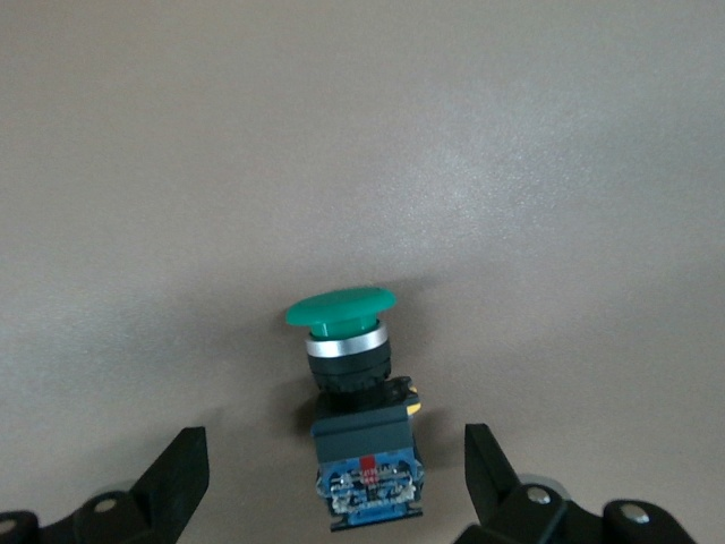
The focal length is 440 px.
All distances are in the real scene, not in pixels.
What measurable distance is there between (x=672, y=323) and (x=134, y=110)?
228mm

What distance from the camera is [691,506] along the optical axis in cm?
17.4

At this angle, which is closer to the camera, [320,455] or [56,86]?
[320,455]

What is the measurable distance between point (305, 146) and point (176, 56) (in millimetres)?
62

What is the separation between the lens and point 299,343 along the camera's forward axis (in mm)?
175

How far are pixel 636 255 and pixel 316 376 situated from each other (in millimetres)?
132

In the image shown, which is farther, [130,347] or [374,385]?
[130,347]

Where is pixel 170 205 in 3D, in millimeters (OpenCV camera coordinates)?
(-77, -27, 173)

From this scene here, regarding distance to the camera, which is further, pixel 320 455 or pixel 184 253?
pixel 184 253

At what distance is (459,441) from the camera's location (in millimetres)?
176

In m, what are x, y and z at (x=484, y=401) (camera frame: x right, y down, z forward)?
(0.048, 0.051, 0.174)

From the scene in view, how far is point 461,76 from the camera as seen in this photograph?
6.64 inches

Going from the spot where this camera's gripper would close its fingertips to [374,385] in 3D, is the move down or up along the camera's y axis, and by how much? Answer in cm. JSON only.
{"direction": "up", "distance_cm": 2.0}

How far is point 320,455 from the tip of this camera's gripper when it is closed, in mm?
14

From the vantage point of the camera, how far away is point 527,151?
0.170m

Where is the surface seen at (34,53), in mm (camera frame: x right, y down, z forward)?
(-130, -86, 171)

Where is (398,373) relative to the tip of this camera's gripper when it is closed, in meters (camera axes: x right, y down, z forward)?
(0.024, -0.020, 0.010)

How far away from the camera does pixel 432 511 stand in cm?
17.7

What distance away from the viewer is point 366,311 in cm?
15.3

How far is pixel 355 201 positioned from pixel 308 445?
100 millimetres

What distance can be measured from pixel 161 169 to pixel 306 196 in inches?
2.30

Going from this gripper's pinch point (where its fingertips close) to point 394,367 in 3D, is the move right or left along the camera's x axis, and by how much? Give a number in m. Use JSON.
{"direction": "right", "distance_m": 0.023}

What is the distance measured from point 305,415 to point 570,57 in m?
0.175

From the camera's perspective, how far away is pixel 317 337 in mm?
154

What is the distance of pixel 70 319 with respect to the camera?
0.175 m
